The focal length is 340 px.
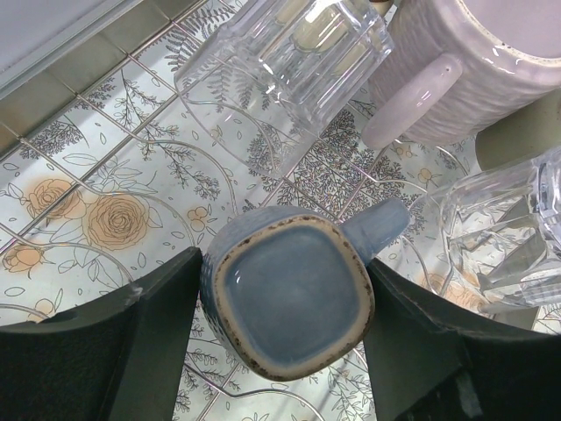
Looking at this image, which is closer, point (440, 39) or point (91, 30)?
point (440, 39)

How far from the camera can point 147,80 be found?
254 millimetres

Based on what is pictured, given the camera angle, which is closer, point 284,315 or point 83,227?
point 284,315

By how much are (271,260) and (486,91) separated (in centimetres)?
15.5

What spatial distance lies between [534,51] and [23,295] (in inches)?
12.10

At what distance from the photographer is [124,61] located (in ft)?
0.830

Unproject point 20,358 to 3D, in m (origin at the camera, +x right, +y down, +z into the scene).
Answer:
(-0.025, 0.014, 0.032)

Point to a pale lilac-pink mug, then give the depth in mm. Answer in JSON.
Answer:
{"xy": [456, 61], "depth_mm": 168}

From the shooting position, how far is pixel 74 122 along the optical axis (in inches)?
9.11

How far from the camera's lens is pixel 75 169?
0.731ft

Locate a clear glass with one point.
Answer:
(289, 53)

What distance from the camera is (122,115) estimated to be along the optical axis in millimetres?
241

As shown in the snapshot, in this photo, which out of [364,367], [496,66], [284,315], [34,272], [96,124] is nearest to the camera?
[364,367]

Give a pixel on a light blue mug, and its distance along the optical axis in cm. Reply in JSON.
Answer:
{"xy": [289, 303], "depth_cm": 10.2}

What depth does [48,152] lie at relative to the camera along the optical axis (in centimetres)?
22.2

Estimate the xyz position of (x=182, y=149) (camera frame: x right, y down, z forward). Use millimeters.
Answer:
(-72, -47, 245)

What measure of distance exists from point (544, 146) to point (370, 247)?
0.517 feet

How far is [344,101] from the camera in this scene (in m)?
0.183

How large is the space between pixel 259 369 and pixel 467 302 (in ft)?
0.757

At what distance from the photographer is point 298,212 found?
112 mm
